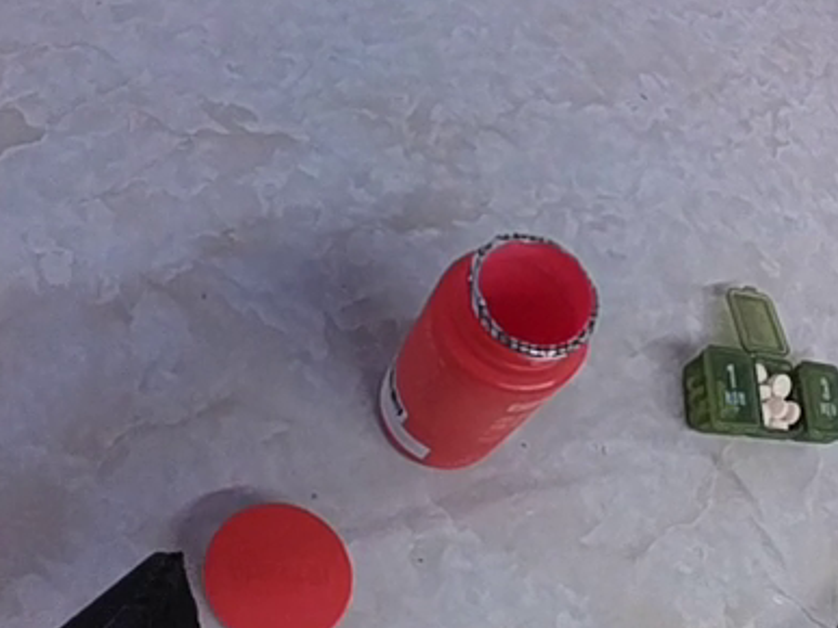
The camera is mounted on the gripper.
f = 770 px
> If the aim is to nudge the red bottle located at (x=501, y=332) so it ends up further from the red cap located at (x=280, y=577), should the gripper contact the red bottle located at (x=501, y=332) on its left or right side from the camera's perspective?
left
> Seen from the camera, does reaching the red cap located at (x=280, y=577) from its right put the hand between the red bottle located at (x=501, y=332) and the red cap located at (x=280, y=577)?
yes
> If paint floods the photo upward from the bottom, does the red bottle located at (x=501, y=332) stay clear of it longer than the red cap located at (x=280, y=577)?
yes
